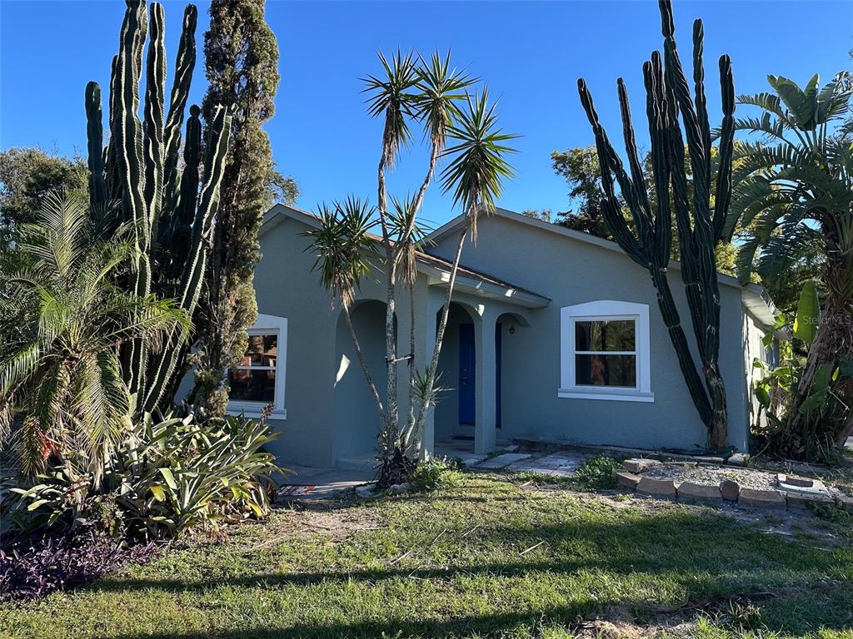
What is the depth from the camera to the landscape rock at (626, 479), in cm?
752.0
